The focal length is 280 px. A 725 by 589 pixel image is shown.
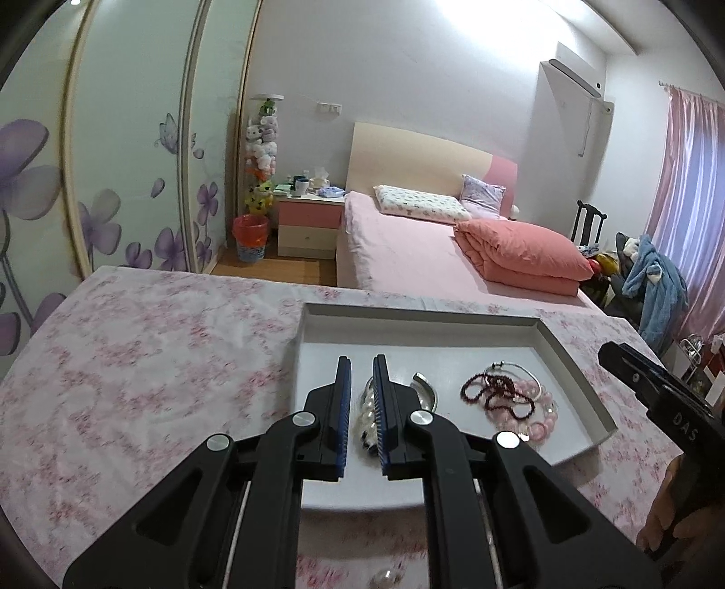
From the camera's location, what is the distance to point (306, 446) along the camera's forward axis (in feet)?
0.23

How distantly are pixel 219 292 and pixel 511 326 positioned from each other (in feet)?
1.28

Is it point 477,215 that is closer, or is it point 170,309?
point 170,309

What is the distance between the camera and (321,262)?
2.00m

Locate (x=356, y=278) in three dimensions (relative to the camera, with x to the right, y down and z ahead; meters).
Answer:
(-0.023, -0.065, 1.115)

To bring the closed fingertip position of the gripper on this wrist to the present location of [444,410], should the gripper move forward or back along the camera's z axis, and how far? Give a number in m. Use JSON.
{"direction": "forward", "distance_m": 0.105}

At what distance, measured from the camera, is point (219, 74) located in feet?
3.65

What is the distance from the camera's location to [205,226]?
1.50 meters

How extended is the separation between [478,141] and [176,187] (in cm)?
220.1

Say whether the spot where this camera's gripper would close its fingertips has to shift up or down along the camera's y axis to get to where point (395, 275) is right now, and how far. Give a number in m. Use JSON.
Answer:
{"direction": "up", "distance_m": 0.111}

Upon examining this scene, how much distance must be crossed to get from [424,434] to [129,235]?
3.907 ft

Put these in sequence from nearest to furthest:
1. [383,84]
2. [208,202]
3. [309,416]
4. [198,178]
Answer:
[309,416] < [198,178] < [208,202] < [383,84]

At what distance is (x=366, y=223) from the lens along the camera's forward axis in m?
1.52

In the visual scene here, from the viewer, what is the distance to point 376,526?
0.464 feet

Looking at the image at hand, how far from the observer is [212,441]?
0.06 meters

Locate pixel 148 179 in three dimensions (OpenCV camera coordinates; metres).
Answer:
(-0.888, -0.479, 0.838)

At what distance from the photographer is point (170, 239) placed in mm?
1128

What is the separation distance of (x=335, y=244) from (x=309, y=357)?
1.75 meters

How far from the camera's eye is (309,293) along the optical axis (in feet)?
1.20

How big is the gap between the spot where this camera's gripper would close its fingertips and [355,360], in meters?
0.15

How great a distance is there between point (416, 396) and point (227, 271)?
6.173ft

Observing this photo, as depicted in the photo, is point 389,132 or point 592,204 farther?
point 592,204

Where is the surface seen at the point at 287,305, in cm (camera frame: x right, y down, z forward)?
(-9.2, 1.3, 33.6)

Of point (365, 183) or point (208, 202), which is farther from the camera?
point (365, 183)

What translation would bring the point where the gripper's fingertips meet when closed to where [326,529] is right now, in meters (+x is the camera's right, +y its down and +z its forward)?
(-0.024, 0.121, 0.005)

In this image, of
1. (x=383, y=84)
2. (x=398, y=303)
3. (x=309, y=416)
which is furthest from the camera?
(x=383, y=84)

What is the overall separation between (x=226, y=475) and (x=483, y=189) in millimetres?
2361
